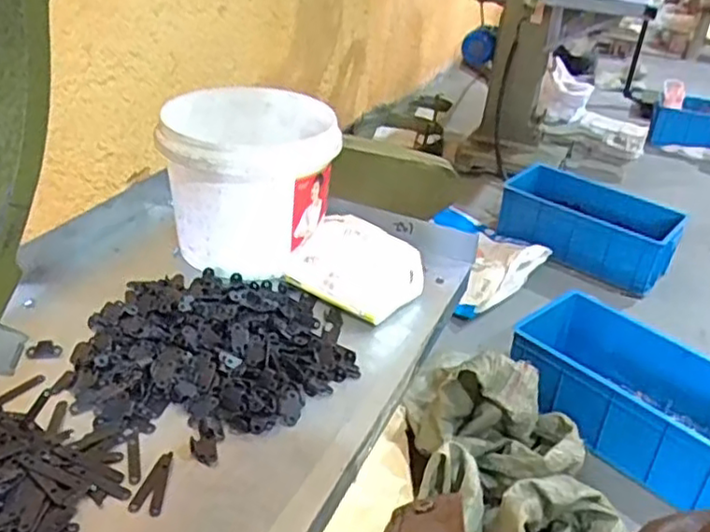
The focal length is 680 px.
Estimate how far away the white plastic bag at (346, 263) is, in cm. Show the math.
Edge pixels: (306, 241), (417, 297)
Physical span ≈ 12.7 cm
Apparent span = √((417 − 306)² + (297 − 241)²) = 124 px
Distance from the camera = focal length × physical span ÷ apparent span = 680 × 12.7 ÷ 124 = 69.6 cm
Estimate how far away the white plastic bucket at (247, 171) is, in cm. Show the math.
Edge pixels: (247, 87), (247, 279)
Physical span ≈ 21.0 cm
Apparent span = 279 − 87 = 192 px
Distance from the camera = focal length × physical span ÷ apparent span = 680 × 21.0 ÷ 192 = 74.4 cm
